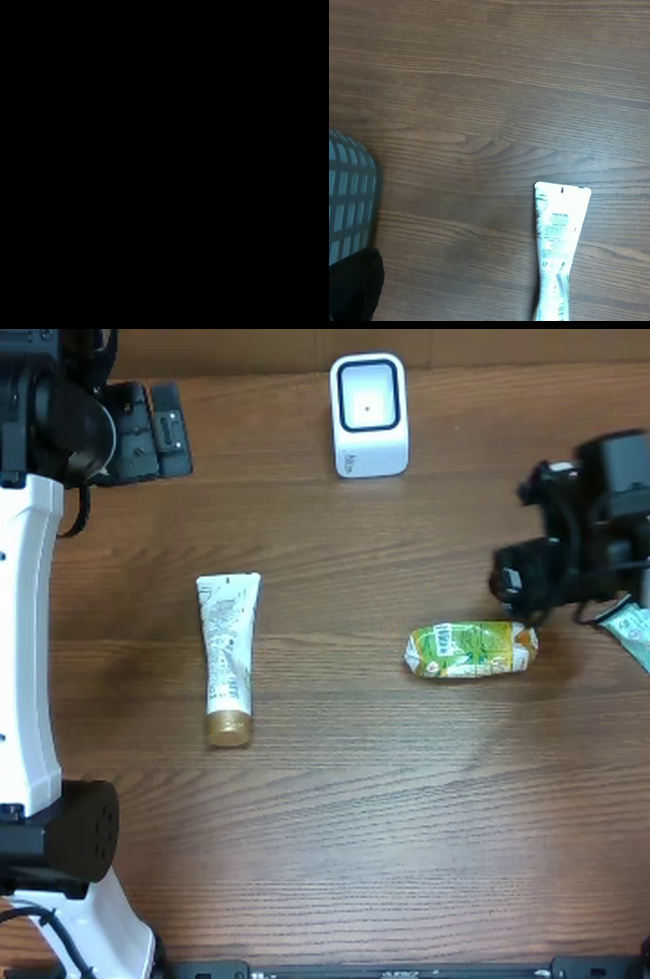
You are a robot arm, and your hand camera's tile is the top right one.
### What is the distance between the white tube at <557, 250> and pixel <353, 31>, measured point to point? Reply in plain English.
About 43.8 centimetres.

### Give the depth of the white tube at <557, 250> relative to the camera. Reply in plain English.
Depth: 36.0 centimetres.

### Is pixel <353, 31> nearer than 34 centimetres to the camera or not? Yes or no?
No

